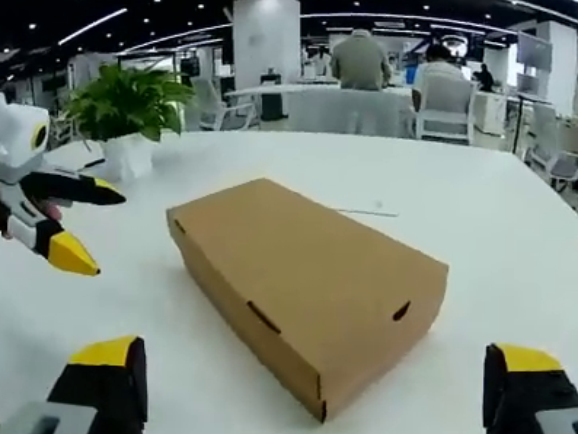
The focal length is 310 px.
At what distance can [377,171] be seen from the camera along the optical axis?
73.5cm

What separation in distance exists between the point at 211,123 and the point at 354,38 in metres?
1.555

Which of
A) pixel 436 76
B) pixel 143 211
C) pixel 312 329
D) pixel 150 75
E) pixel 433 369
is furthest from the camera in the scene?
pixel 436 76

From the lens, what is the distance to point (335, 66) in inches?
102.94

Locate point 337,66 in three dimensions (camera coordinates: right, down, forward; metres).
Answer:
(0.439, -1.410, 2.602)

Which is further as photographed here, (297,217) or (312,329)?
(297,217)

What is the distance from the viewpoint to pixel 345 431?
0.668ft

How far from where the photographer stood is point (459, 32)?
2.576m

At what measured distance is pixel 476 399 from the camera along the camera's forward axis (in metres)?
0.204

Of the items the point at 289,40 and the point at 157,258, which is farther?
the point at 289,40

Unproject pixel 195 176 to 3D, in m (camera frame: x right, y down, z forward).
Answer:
(-0.240, -0.102, 0.762)

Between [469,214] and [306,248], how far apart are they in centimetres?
39.7

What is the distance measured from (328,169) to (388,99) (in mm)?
672

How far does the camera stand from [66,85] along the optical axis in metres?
4.901

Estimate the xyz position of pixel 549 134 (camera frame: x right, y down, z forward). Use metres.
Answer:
(2.196, -0.688, 1.828)

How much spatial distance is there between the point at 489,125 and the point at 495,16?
301.0cm

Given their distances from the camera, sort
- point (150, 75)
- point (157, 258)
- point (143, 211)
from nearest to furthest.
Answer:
point (157, 258), point (143, 211), point (150, 75)

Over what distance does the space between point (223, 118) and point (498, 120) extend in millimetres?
4803

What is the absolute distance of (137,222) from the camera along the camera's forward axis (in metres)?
0.555

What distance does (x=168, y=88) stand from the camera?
0.728m

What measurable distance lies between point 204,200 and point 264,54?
562.2 cm

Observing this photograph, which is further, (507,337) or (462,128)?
(462,128)

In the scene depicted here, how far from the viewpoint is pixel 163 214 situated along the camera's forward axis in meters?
0.576
